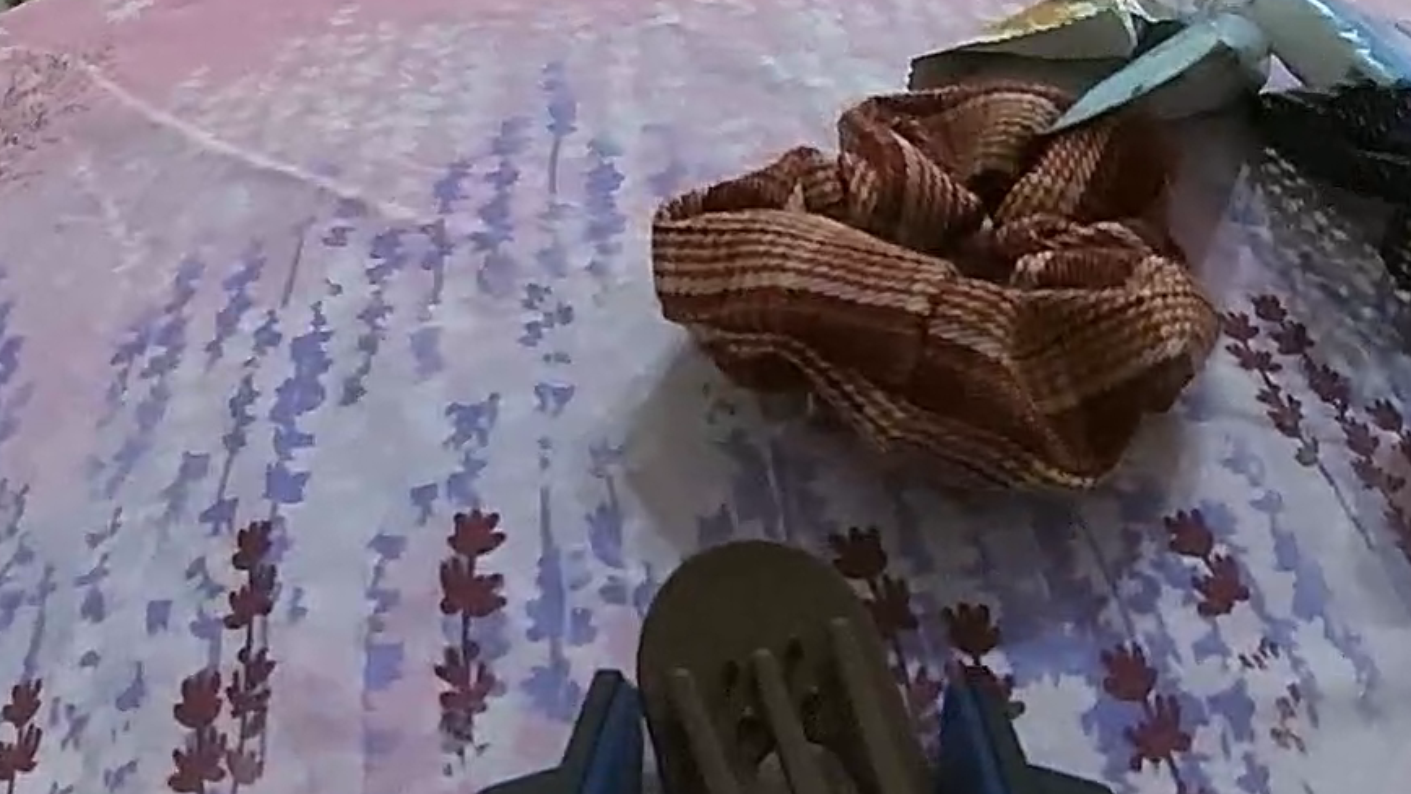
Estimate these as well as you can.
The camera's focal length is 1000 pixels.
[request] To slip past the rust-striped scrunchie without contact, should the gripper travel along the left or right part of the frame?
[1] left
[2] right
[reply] [1] left
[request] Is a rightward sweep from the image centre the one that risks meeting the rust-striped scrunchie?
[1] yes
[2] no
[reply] [1] yes
